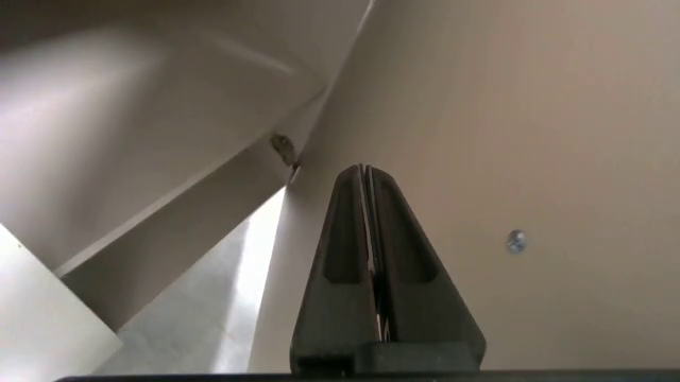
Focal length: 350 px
(1) If I'm looking through this camera, how far away is the surface at (157, 335)?
A) 551 millimetres
B) 281 millimetres
Solution: A
(2) Is the surface at (207, 69) set back farther from the camera than the surface at (287, 70)?
A) No
B) Yes
Solution: A
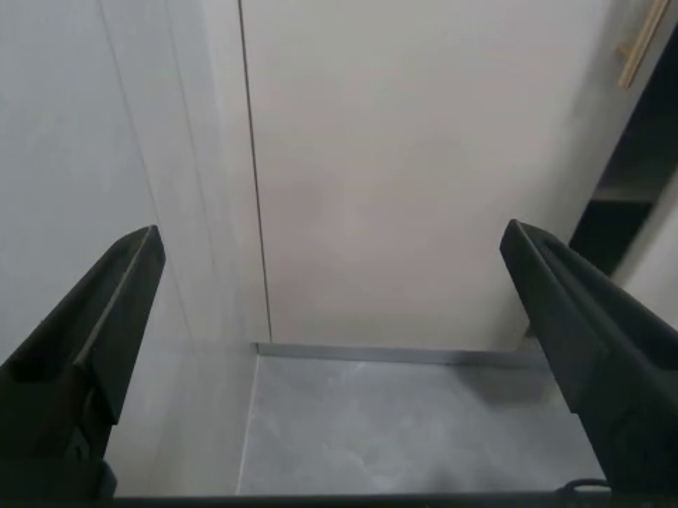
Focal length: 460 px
(3) If I'm looking through this camera, how far away is the surface at (633, 78)?
A) 960 millimetres
B) 228 millimetres
C) 467 millimetres
Solution: C
(4) Is the surface at (620, 65) set back farther from the camera than the surface at (294, 222)?
A) Yes
B) No
Solution: B
